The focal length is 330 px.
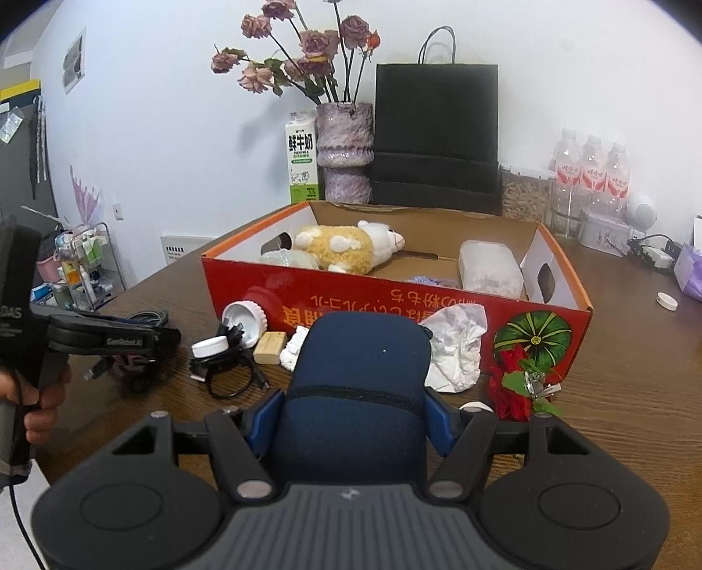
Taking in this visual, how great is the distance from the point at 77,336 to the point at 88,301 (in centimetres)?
176.6

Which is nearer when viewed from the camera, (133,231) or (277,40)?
(277,40)

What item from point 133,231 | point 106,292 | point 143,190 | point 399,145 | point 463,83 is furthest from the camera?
point 106,292

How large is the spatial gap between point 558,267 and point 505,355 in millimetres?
141

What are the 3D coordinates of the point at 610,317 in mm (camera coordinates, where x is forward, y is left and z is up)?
(300, -309, -1)

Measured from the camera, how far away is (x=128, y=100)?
904 mm

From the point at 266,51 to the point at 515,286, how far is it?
0.885m

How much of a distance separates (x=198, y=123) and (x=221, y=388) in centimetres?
102.3

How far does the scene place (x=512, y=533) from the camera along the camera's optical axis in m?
0.041

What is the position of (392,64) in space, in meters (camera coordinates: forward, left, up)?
(0.512, -0.081, 0.509)

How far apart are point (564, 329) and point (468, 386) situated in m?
0.081

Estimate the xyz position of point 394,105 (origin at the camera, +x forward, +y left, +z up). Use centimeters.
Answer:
(55.5, -8.5, 42.4)

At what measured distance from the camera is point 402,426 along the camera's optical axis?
0.381 ft

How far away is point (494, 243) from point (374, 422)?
0.326m

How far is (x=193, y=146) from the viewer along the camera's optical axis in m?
0.916

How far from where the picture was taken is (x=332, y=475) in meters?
0.104

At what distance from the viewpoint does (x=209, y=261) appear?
10.79 inches

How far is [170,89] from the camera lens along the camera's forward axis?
82.3cm

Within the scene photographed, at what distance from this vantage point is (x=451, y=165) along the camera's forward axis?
0.569m

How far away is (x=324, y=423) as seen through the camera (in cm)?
11.5

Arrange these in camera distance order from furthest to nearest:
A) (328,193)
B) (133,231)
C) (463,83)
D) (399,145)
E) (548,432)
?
(133,231)
(328,193)
(399,145)
(463,83)
(548,432)

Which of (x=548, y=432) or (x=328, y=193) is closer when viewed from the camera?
(x=548, y=432)

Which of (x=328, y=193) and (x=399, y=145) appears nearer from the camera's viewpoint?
(x=399, y=145)
